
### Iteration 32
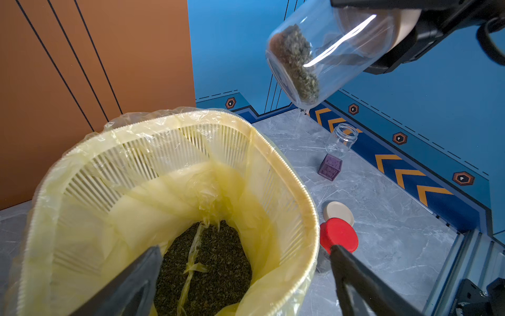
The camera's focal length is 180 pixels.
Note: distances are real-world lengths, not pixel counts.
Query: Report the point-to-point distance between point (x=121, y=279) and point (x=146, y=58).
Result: 47.4 cm

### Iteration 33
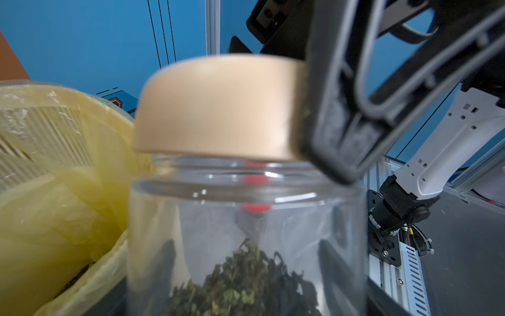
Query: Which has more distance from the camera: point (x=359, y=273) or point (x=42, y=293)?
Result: point (x=42, y=293)
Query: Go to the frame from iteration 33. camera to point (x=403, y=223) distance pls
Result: 39.7 cm
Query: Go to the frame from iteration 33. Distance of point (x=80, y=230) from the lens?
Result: 26.9 cm
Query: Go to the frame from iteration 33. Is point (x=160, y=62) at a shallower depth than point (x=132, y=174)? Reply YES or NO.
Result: NO
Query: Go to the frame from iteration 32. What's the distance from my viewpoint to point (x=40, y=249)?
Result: 13.8 cm
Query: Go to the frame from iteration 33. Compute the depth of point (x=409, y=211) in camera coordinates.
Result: 36.0 cm
